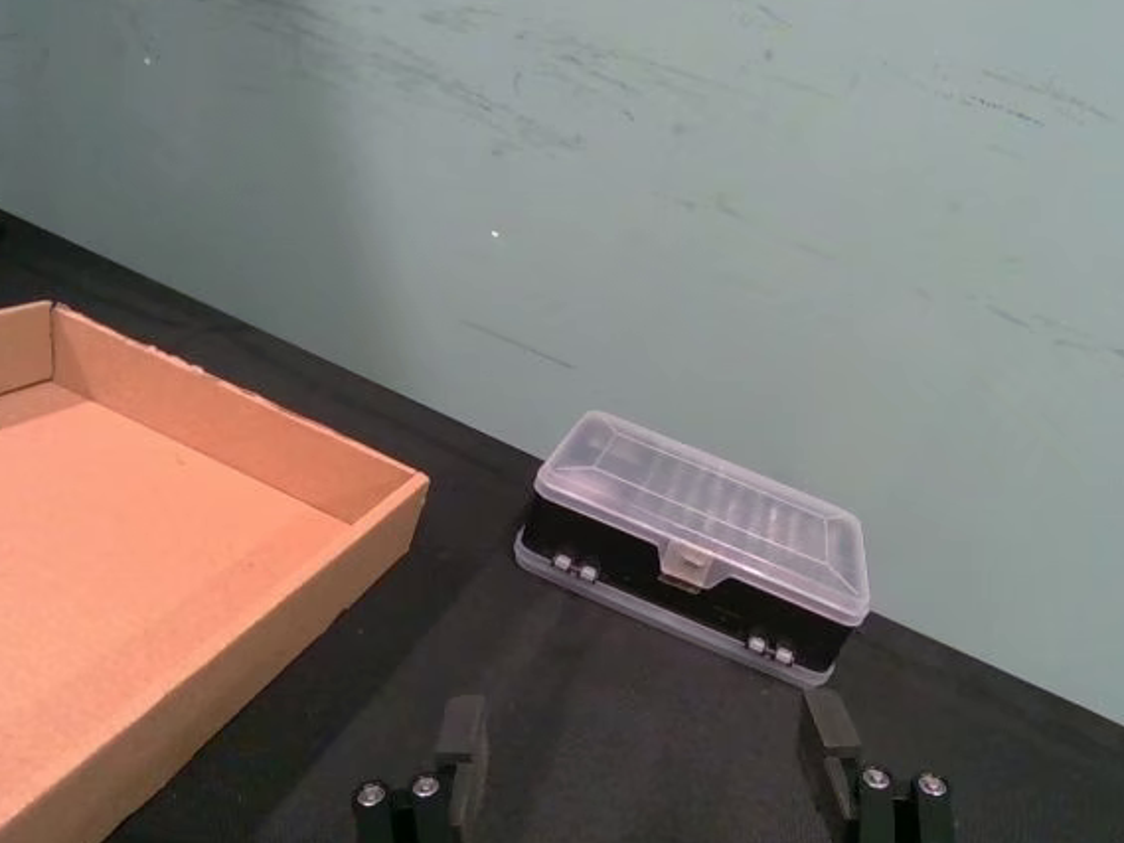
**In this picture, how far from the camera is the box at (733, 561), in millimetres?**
That's 332 millimetres.

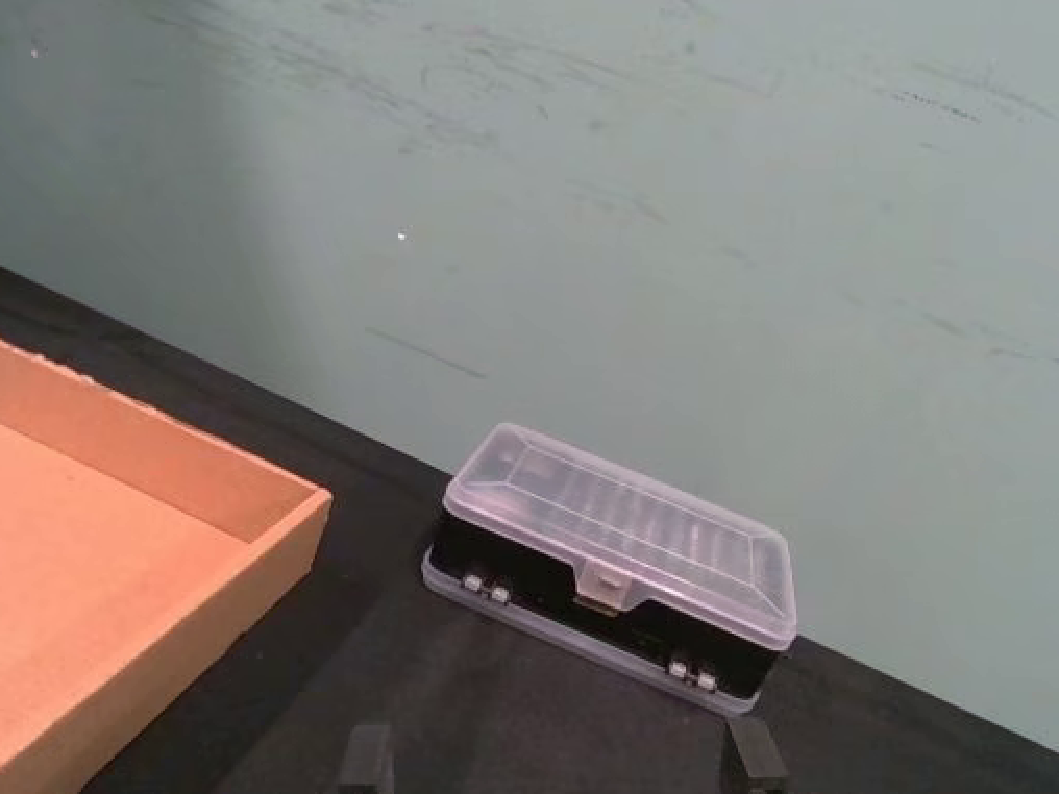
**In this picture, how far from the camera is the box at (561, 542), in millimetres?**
That's 337 millimetres.

